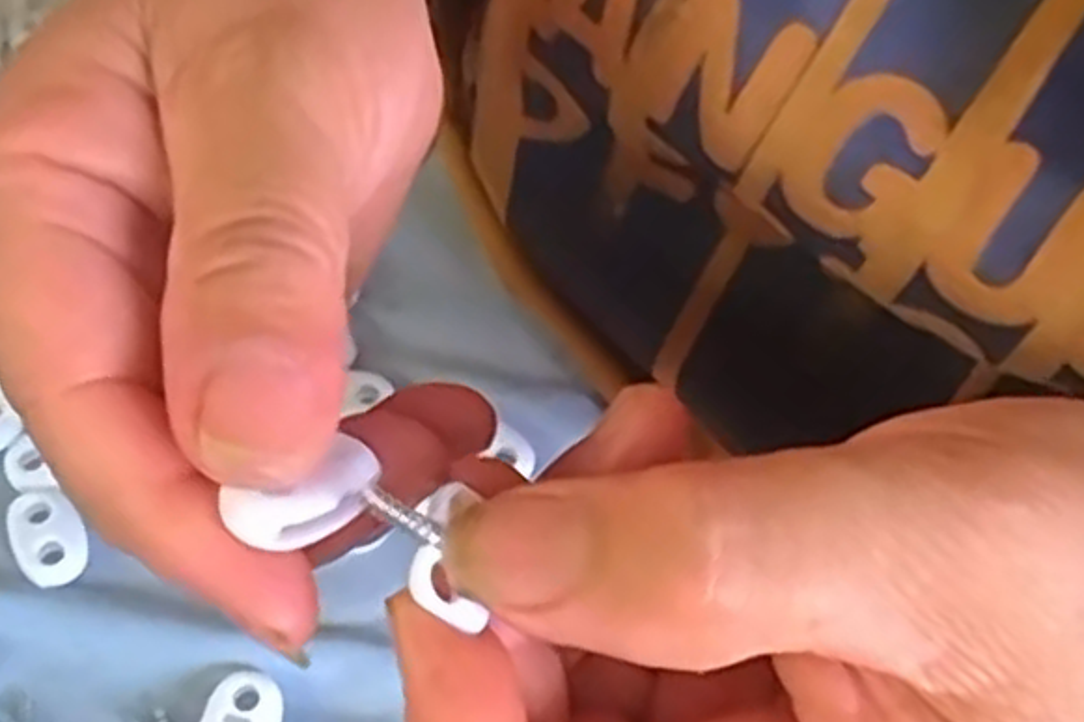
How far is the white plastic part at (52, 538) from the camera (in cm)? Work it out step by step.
Endpoints: (47, 490), (47, 588)
Actual span ≈ 2.1 cm
Span in the image = 588 − 490 = 98 px
Focal length ≈ 1180 px
Distance = focal length × actual span ÷ span in the image = 1180 × 2.1 ÷ 98 = 25.3 cm
